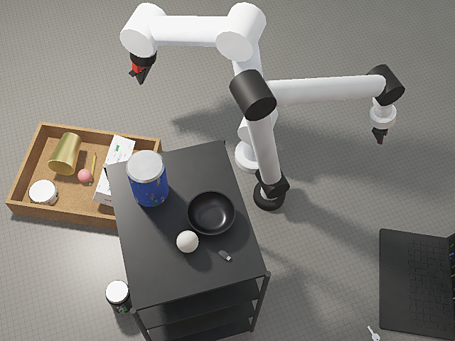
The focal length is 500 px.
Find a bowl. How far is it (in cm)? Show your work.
Position in the image: (210, 212)
Opposite edges: (186, 212), (235, 212)
Span in pixels = 235 - 186 = 49 px
Real span ≈ 9.8 cm
Depth = focal length × real span / span in pixels = 500 × 9.8 / 49 = 100.0 cm
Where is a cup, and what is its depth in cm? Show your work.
Position in the image: (65, 154)
Opposite edges: (58, 172), (77, 135)
Span in pixels = √((77 - 58)² + (172 - 135)²) = 42 px
Real span ≈ 13.3 cm
Depth = focal length × real span / span in pixels = 500 × 13.3 / 42 = 158.3 cm
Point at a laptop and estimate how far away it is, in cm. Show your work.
Position in the image: (416, 283)
Opposite edges: (416, 234), (416, 334)
Span in pixels = 334 - 234 = 100 px
Real span ≈ 30.2 cm
Depth = focal length × real span / span in pixels = 500 × 30.2 / 100 = 151.0 cm
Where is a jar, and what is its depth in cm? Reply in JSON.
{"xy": [119, 296], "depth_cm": 130.6}
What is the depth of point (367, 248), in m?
1.506
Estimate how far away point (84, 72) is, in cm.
182.6
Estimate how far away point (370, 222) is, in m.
1.551
